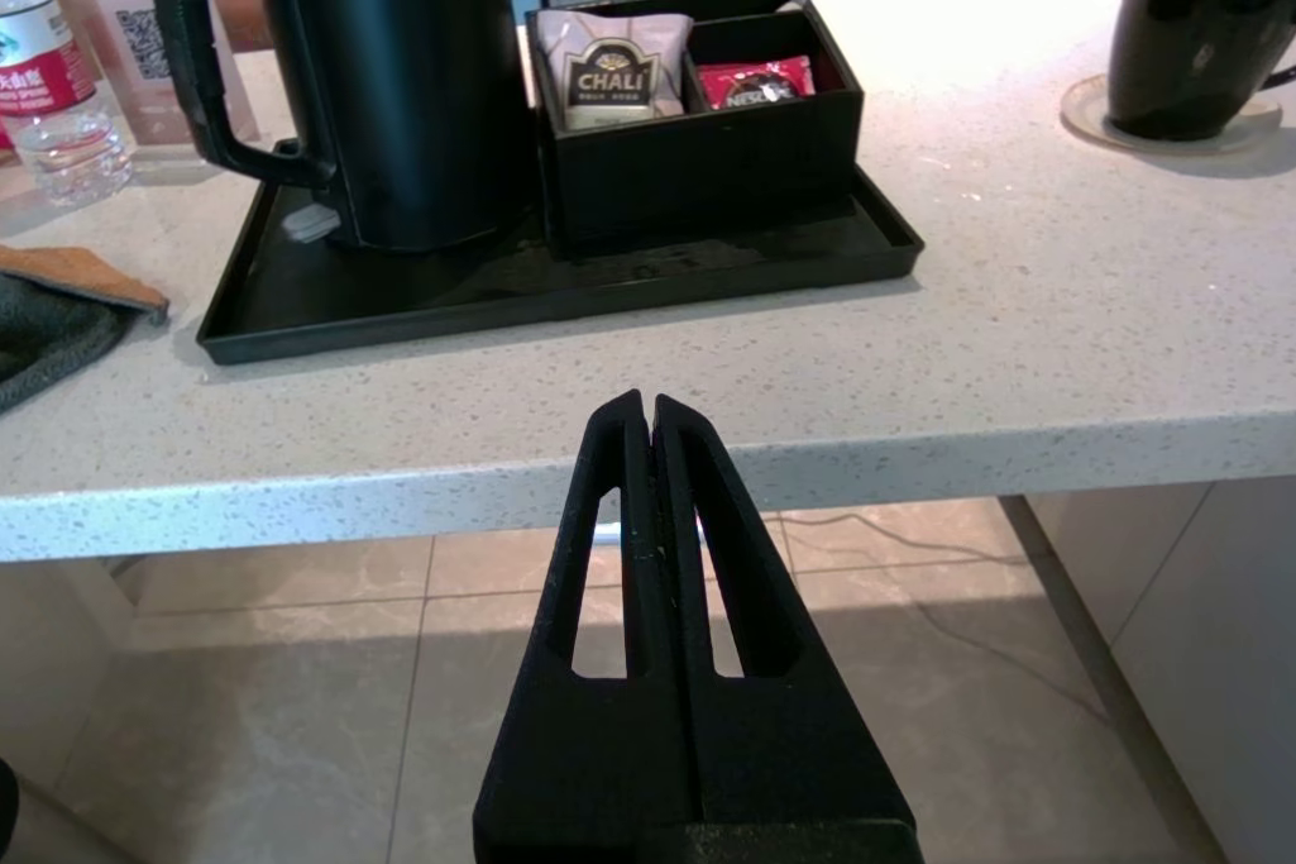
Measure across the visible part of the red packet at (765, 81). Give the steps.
Physical size ≈ 6.2 cm
Edges: (705, 87), (812, 78)
Apparent size = √((812 - 705)² + (87 - 78)²) = 107 px
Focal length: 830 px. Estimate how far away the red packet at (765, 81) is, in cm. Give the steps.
Distance from the camera = focal length × physical size / apparent size = 830 × 6.2 / 107 = 48.1 cm
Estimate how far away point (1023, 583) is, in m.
1.311
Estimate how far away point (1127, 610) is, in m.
1.094
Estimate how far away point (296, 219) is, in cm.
47.0
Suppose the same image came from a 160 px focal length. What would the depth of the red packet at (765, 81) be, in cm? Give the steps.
Distance from the camera = focal length × physical size / apparent size = 160 × 6.2 / 107 = 9.3 cm
